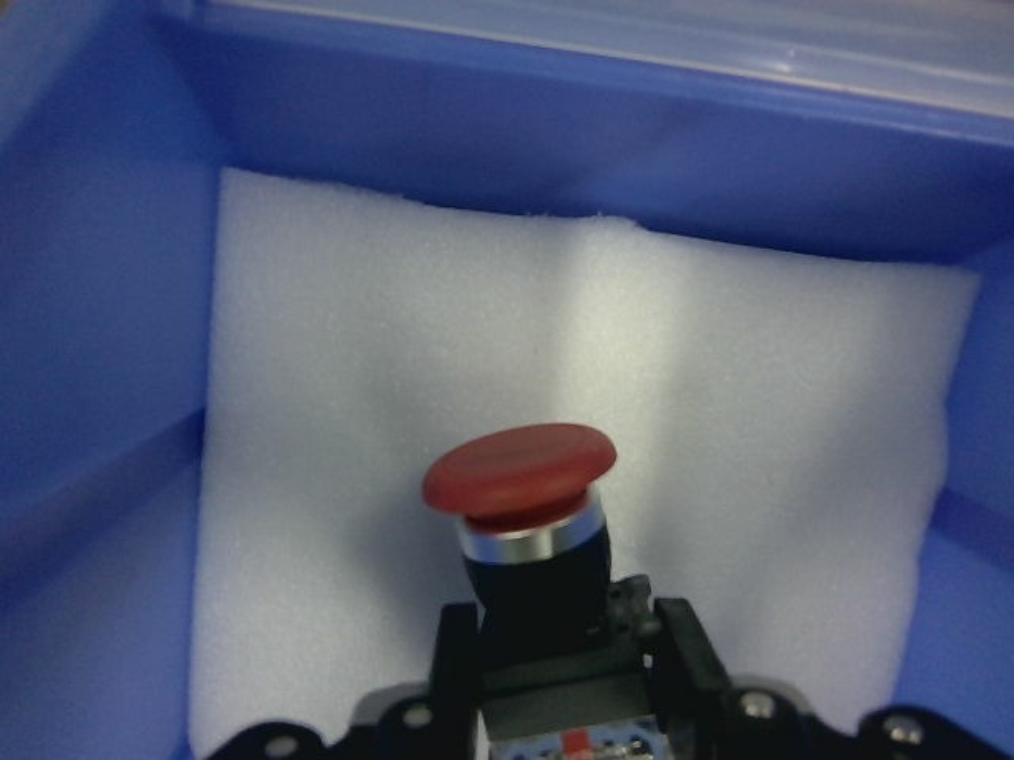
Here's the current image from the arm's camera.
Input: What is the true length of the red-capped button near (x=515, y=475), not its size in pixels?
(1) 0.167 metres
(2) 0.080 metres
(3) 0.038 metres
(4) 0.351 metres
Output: (3) 0.038 metres
